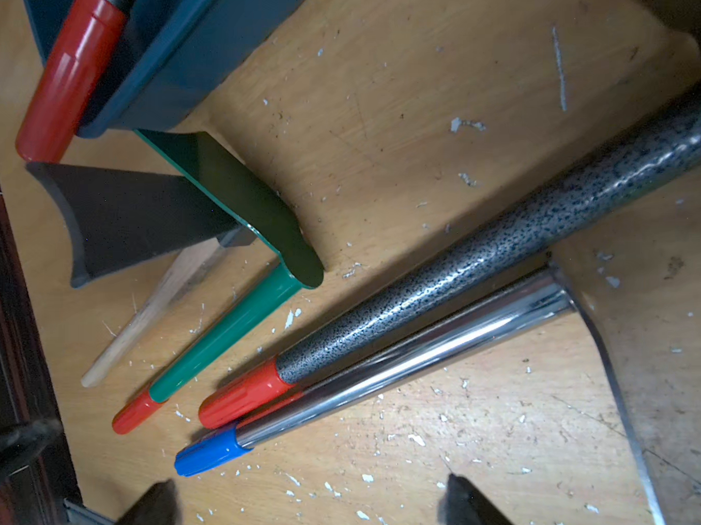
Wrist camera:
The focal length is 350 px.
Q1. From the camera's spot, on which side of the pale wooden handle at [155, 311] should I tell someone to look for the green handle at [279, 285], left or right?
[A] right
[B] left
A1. [A] right

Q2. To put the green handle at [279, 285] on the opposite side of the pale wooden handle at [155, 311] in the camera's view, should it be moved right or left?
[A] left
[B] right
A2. [A] left

